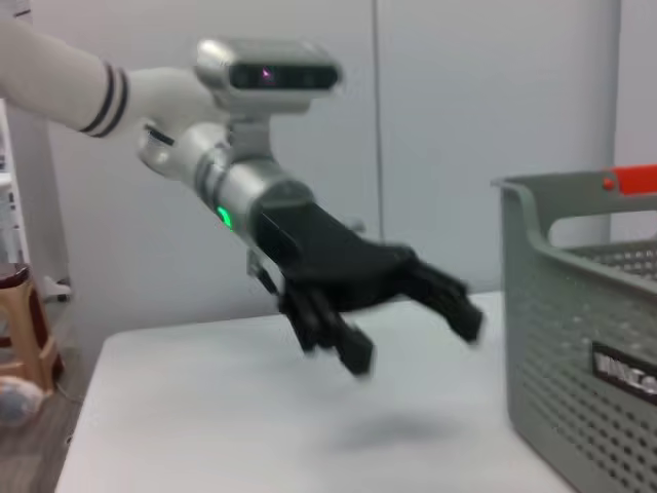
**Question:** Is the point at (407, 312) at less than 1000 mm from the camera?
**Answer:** yep

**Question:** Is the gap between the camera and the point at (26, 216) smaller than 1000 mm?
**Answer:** nope

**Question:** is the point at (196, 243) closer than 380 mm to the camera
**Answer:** nope

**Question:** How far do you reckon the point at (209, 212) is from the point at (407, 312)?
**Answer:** approximately 283 mm

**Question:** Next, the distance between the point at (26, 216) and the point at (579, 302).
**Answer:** approximately 3225 mm

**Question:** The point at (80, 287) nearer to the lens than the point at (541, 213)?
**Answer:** nope

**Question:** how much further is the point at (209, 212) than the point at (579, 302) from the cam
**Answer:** approximately 418 mm

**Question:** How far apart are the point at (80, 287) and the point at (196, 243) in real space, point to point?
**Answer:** approximately 153 mm

